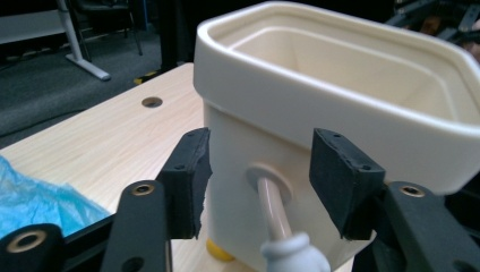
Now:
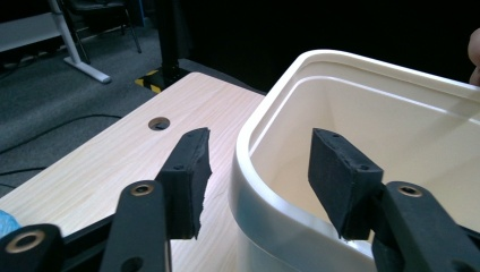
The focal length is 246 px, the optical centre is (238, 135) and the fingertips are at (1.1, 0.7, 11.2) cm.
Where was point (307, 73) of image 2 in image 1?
[271, 23]
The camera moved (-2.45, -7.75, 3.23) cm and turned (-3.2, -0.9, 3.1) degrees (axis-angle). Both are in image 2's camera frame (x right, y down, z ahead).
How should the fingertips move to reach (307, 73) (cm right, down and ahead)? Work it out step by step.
Same point in image 1: (271, 23)
Lens distortion: small
Without the rotation = (271, 23) rotated by (3.2, 0.9, -3.1) degrees = (269, 4)
Shift in y = 4 - 73 = -69 px
Pixels from centre = 4 - 135 = -131 px
Depth = (focal length * move down - pixels from centre * move ahead) / shift = (246 * (-7.75) - (-131) * 3.23) / (-69) = (-1906.5 - (-423.13)) / (-69) = -1483.37 / (-69) = 21.5 cm
Right of the camera = (x - centre x) * depth / focal length = (307 - 238) * 21.5 / 246 = 6.0 cm
Down from the camera = (y - centre y) * depth / focal length = (73 - 135) * 21.5 / 246 = -5.4 cm
Offset = (right, down, depth) - fingertips = (6.0, -5.4, 21.5) - (1.1, 0.7, 11.2) = (4.9, -6.1, 10.3) cm
Between the fingers? no
